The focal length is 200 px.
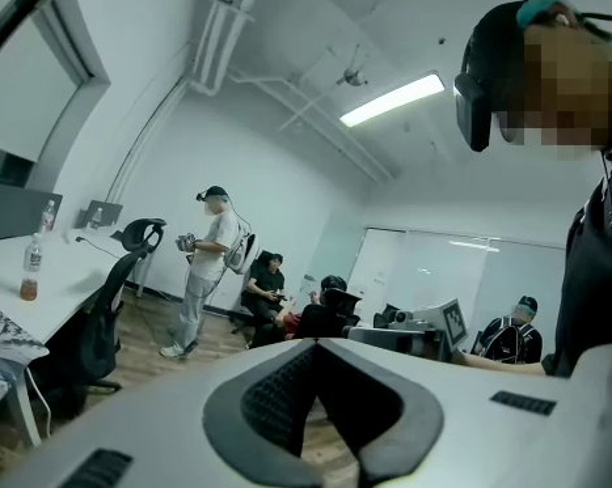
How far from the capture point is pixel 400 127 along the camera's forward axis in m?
2.501

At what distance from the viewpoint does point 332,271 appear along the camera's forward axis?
3.598 meters

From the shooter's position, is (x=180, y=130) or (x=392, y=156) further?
(x=392, y=156)

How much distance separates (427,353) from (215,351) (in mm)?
2168

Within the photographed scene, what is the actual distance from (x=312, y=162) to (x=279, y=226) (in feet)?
3.915

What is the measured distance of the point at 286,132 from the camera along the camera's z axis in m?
2.801

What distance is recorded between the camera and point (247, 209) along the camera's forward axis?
2.695 m

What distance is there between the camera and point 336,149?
3306mm

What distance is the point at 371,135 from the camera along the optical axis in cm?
292.1

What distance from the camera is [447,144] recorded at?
94.87 inches

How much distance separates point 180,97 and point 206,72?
1.599 ft

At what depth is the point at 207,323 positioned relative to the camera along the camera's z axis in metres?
2.323

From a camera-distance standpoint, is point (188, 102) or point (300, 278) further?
point (300, 278)

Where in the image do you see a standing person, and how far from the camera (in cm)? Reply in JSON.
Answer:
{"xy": [205, 271], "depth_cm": 155.3}

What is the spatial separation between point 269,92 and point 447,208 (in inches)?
123.86

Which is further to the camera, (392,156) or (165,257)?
(392,156)

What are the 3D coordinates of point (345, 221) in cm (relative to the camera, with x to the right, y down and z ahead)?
(73.2, -41.8, 363.1)

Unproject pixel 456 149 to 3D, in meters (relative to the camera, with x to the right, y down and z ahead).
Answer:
(2.326, -1.471, 2.440)
